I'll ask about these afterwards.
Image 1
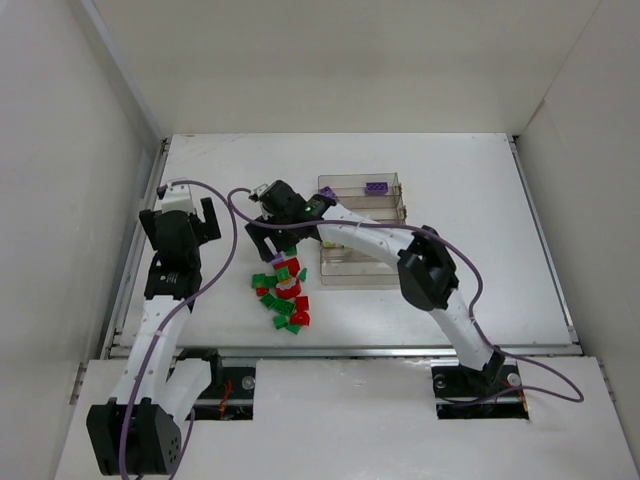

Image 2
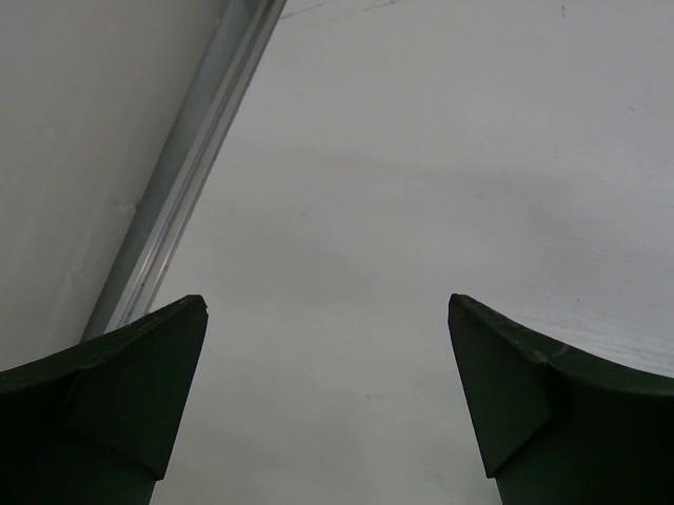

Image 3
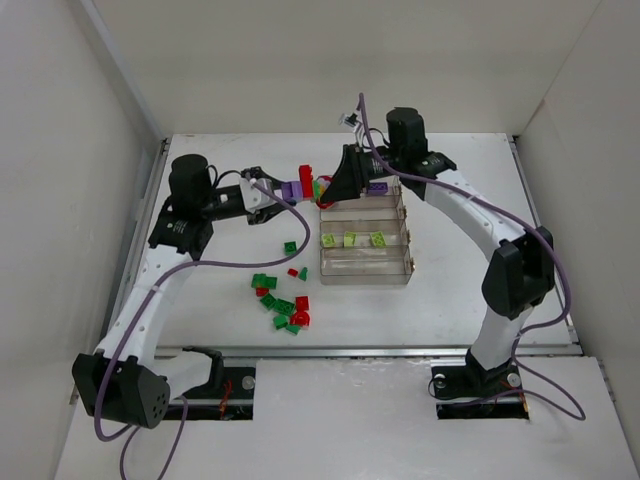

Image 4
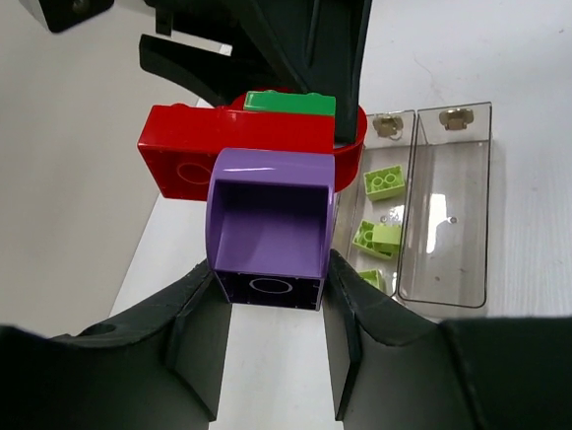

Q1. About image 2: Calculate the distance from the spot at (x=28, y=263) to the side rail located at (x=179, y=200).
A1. 13.9 centimeters

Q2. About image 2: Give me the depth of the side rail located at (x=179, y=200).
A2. 41.7 centimeters

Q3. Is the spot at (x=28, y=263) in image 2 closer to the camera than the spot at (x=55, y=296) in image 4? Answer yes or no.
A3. yes

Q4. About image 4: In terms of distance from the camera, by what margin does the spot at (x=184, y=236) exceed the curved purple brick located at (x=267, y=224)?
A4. 51.1 centimeters

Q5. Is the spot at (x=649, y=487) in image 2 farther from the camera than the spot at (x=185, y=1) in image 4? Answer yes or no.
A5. no

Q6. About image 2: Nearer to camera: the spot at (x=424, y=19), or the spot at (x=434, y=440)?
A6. the spot at (x=434, y=440)

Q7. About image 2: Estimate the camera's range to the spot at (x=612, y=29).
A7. 40.8 centimeters

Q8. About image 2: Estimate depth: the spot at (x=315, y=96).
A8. 41.8 centimeters

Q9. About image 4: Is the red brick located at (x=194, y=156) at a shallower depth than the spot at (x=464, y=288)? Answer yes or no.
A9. yes

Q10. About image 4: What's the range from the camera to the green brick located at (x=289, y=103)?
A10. 13.3 centimeters

